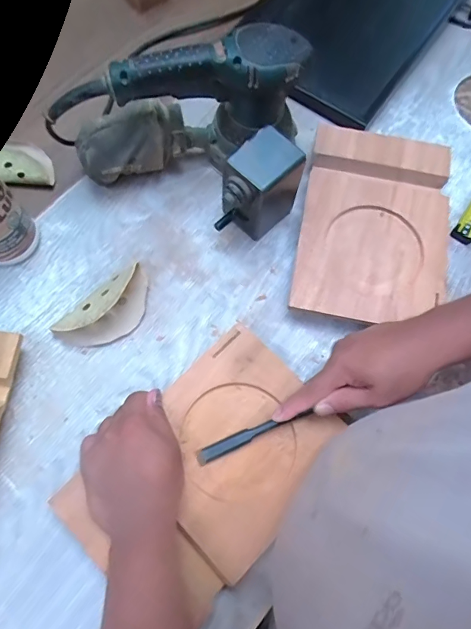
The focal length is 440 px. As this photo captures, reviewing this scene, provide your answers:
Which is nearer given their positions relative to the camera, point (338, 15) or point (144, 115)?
point (144, 115)

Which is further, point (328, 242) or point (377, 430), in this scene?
point (328, 242)

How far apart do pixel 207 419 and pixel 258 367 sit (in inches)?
2.90

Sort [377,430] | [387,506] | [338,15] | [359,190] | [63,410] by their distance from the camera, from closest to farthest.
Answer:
[387,506] < [377,430] < [63,410] < [359,190] < [338,15]

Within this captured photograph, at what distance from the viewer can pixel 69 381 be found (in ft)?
1.554

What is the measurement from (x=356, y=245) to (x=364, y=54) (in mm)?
319

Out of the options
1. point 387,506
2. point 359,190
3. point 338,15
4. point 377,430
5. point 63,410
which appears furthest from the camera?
point 338,15

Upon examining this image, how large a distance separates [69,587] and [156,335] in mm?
257

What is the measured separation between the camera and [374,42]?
627mm

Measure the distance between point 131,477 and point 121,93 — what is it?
365mm

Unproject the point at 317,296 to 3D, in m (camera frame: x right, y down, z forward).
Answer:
(0.090, -0.019, 0.478)

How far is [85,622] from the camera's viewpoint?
0.407 metres

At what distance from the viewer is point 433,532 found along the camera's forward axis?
20.2 cm

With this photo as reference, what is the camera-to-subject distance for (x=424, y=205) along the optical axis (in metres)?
0.521

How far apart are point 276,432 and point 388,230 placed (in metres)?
0.267

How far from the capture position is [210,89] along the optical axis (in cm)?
46.1

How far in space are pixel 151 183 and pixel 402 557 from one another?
0.487m

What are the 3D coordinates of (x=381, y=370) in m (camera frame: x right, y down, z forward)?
(0.125, 0.048, 0.373)

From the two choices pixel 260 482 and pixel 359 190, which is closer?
pixel 260 482

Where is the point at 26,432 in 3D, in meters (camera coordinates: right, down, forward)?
(-0.218, 0.123, 0.455)

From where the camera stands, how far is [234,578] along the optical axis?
389 mm

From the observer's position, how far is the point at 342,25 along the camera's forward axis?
0.625m

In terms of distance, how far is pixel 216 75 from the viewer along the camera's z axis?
1.440ft
